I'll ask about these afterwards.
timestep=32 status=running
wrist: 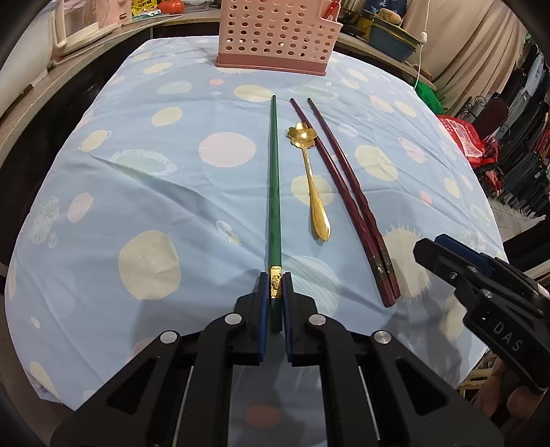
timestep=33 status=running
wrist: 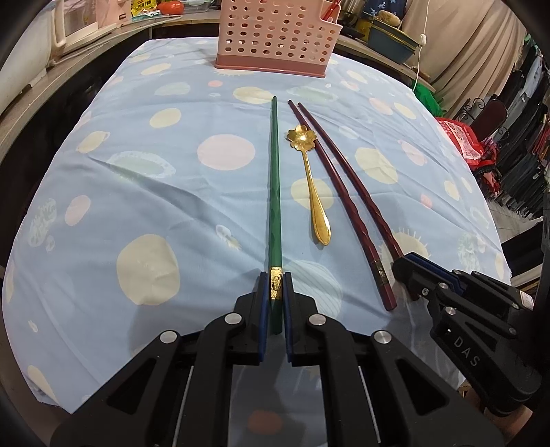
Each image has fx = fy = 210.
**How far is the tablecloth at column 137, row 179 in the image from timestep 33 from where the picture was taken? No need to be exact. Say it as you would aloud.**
Fourteen centimetres

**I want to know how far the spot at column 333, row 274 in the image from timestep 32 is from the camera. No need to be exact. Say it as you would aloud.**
Fourteen centimetres

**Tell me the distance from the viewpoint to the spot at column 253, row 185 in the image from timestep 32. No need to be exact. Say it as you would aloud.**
Sixteen centimetres

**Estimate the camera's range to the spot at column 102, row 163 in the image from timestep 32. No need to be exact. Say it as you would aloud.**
Fourteen centimetres

